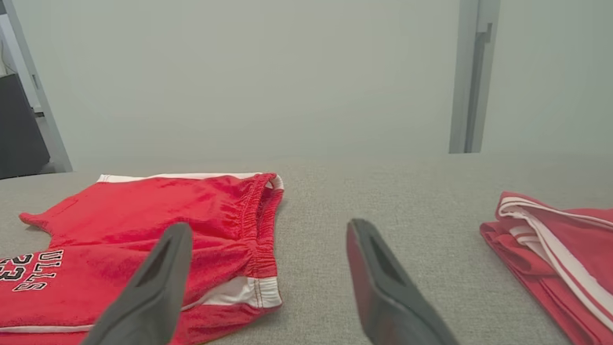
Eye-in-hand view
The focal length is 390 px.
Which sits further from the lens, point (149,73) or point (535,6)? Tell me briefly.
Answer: Point (149,73).
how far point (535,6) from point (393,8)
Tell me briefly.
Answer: 9.7in or so.
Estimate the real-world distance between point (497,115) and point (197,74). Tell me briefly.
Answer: 25.2in
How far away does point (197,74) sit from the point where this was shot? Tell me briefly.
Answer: Roughly 33.9in.
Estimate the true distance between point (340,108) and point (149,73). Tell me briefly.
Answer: approx 17.5in
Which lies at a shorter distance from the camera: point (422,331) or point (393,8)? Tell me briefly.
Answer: Should be point (422,331).
